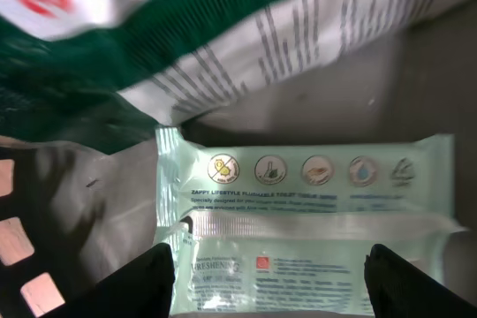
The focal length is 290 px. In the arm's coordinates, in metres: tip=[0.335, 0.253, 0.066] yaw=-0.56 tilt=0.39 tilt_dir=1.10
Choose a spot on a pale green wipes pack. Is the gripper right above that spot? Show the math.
Pale green wipes pack: at (261, 263)
Going straight down, the gripper lands at: (267, 230)
Error right in the picture ≈ -0.001 m
Error up in the picture ≈ -0.015 m
Picture right, in the arm's axes = (cos(yaw), sin(yaw)) = (cos(-0.56), sin(-0.56)) = (0.847, -0.531)
Picture up, in the arm's axes = (-sin(yaw), cos(yaw)) = (0.531, 0.847)
Move = error right × picture right + error up × picture up = -0.001 × (0.847, -0.531) + (-0.015) × (0.531, 0.847) = (-0.009, -0.012) m
New position = tip + move = (0.335, 0.253) + (-0.009, -0.012) = (0.326, 0.241) m
Length of the move = √((-0.009)² + (-0.012)²) = 0.015 m
Lined up (within 0.02 m)? 0.015 < 0.02, so yes
